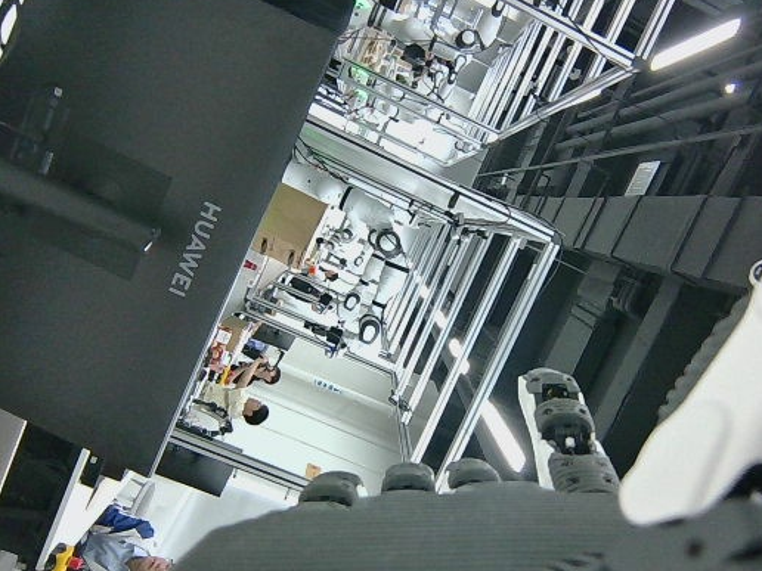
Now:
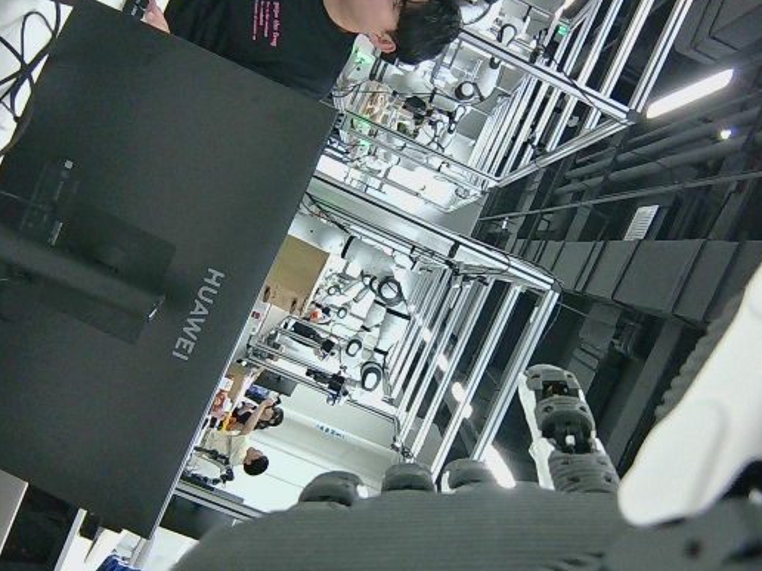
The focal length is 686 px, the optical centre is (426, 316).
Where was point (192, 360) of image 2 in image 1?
[190, 297]
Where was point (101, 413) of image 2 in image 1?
[97, 350]
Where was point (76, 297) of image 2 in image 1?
[69, 231]
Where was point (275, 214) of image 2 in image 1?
[273, 145]
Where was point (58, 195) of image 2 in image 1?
[48, 124]
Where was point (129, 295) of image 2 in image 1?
[123, 227]
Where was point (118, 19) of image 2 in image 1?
out of view
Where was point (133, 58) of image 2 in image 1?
out of view
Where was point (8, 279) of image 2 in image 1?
out of view
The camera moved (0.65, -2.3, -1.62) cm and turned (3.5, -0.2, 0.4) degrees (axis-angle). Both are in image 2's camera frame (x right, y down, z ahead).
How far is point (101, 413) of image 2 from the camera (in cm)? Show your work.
In image 1: (97, 350)
Lens distortion: small
Corrected for the turn = (97, 350) rotated by (-3.5, 0.2, -0.4) degrees = (99, 394)
Parallax in y = 394 − 413 = -19 px
Pixels from centre = 394 − 316 = 78 px
Depth = (focal length × move down − pixels from centre × move ahead) / parallax = (686 × (-2.3) − 78 × (-1.62)) / (-19) = (-1577.8 − (-126.36)) / (-19) = -1451.44 / (-19) = 76.4 cm
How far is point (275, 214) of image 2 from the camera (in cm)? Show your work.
In image 1: (273, 145)
Lens distortion: small
Corrected for the turn = (273, 145) rotated by (-3.5, 0.2, -0.4) degrees = (276, 190)
Parallax in y = 190 − 214 = -24 px
Pixels from centre = 190 − 316 = -126 px
Depth = (focal length × move down − pixels from centre × move ahead) / parallax = (686 × (-2.3) − (-126) × (-1.62)) / (-24) = (-1577.8 − 204.12) / (-24) = -1781.92 / (-24) = 74.2 cm
